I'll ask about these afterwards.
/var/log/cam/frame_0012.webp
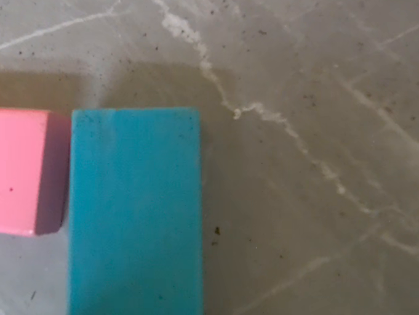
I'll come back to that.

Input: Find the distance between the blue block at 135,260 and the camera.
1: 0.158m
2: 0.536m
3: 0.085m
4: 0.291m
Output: 3
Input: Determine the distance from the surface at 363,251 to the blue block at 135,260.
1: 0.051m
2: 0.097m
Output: 1
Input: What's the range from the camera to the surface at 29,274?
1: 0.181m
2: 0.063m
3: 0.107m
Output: 3
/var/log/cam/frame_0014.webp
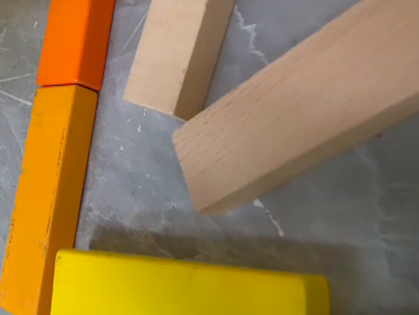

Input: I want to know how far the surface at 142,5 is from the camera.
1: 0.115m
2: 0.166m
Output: 2
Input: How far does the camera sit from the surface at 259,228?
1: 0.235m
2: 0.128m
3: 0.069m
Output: 2
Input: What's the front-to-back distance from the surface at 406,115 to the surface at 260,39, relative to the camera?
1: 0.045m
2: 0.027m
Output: 2
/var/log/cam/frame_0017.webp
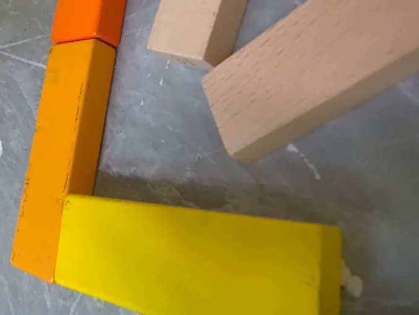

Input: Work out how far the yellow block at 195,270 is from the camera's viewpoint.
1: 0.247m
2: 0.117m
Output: 2
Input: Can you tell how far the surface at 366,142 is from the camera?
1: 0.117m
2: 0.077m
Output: 1
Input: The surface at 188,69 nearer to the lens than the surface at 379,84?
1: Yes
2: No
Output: 2
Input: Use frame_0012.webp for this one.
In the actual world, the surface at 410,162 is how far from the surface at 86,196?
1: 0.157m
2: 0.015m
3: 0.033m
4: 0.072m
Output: 4
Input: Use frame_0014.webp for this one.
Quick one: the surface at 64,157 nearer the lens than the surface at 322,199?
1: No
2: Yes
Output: 1
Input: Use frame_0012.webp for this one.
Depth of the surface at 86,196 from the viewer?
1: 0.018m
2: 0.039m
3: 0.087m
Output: 3
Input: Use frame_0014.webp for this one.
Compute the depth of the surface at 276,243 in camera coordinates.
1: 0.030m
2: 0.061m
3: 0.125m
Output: 3
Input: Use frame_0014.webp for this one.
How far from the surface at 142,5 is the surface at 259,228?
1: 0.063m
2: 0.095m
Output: 2
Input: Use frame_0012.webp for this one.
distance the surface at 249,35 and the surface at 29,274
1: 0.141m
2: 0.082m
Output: 2
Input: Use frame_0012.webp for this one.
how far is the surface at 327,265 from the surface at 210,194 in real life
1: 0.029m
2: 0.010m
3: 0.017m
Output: 1
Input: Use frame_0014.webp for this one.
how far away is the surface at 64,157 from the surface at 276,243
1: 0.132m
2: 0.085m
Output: 2
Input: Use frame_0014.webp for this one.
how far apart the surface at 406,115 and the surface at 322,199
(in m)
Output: 0.028m.
